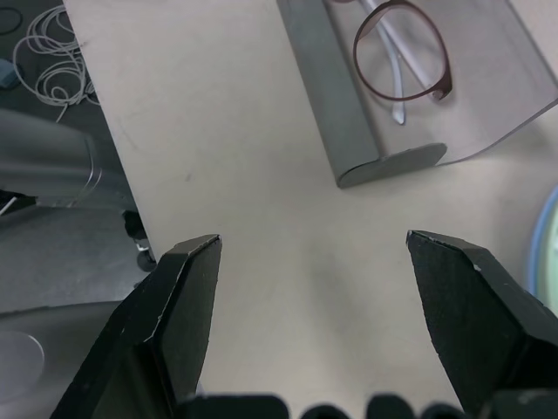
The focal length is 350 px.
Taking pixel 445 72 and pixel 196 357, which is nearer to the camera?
pixel 196 357

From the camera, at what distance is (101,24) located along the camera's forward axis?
0.214 m

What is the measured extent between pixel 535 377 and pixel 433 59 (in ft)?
0.650

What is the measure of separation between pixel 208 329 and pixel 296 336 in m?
0.090

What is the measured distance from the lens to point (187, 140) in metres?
0.195

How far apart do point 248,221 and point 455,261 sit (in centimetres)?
12.0

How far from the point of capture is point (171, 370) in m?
0.062

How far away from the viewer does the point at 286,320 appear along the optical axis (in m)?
0.167

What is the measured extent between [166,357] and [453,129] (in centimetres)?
19.9

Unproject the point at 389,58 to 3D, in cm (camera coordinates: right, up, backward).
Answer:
(7.1, 9.5, -21.2)

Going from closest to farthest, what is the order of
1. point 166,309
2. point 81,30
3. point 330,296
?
point 166,309 → point 330,296 → point 81,30

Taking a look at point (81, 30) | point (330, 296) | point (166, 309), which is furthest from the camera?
point (81, 30)

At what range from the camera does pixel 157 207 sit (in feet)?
0.610

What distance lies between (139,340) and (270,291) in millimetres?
117

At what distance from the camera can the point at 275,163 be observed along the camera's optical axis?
0.633 ft

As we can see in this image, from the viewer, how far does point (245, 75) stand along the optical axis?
0.681 feet

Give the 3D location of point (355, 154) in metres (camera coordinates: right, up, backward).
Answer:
(0.041, 0.028, -0.176)

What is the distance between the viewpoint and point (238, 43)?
213 mm

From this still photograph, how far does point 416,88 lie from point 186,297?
0.195m

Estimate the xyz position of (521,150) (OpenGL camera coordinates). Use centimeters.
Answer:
(13.9, 3.3, -19.1)

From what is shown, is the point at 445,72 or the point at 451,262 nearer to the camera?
the point at 451,262

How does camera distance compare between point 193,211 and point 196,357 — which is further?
point 193,211

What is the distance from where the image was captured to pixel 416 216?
184 mm
